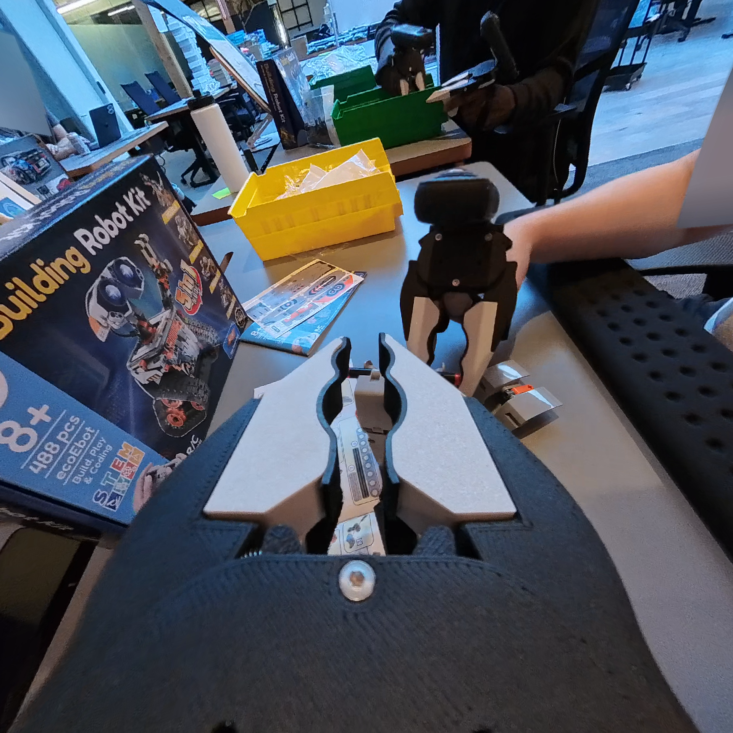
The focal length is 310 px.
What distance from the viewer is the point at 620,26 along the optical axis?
2.743 ft

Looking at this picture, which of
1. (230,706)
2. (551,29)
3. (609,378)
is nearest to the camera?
(230,706)

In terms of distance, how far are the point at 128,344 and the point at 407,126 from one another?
0.87 metres

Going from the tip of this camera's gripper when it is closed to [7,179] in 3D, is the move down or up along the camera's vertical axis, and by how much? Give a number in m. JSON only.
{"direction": "up", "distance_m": 0.190}

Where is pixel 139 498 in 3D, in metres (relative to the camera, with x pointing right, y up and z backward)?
(-0.189, -0.110, -0.255)

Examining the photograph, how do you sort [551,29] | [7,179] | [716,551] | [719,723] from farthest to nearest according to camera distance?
[551,29], [7,179], [716,551], [719,723]

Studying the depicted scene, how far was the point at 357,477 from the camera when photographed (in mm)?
273

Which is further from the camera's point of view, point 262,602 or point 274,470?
point 274,470

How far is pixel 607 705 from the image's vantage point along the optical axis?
3.8 centimetres

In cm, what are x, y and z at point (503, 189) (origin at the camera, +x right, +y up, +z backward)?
(26.1, 33.7, -58.6)

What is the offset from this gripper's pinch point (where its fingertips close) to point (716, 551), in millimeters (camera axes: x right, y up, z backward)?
(227, -134, -46)

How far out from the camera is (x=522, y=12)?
0.75 meters

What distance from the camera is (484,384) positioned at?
11.78 inches

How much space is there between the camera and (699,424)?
0.23 metres

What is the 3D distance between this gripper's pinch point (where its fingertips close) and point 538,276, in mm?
337

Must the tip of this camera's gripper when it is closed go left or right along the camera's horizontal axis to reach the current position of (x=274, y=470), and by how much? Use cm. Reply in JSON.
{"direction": "left", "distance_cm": 2.1}

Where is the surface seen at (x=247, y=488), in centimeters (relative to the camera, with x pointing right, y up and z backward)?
(-2.7, -2.7, -6.9)

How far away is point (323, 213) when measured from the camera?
53.6cm

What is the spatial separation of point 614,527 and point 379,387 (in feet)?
0.64

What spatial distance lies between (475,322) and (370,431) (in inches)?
5.03

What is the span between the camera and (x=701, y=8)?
381.3 centimetres

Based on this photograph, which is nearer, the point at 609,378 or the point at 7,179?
the point at 609,378

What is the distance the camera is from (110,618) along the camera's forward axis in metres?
0.05

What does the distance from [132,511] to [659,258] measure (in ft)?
2.59

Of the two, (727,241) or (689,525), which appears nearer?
(689,525)

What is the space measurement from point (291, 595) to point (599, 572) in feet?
0.17

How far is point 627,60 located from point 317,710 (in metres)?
5.11
